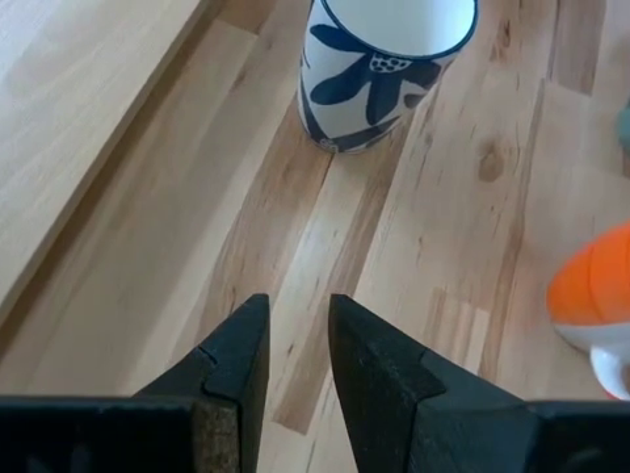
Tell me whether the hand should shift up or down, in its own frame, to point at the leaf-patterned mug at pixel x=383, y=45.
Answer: up
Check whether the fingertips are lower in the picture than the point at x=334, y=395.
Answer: no
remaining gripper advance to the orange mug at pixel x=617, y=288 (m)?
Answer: around 0.099 m
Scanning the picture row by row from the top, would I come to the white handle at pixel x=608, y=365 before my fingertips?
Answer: no
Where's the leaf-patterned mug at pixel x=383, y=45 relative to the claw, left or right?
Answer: right
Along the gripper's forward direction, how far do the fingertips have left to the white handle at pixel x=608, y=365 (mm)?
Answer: around 98 mm
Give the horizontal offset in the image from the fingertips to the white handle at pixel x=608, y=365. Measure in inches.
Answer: 7.0 in right
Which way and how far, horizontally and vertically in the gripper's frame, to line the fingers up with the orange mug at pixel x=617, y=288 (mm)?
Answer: 170 mm right, 41 mm down
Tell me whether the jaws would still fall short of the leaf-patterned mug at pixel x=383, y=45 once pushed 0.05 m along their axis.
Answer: yes
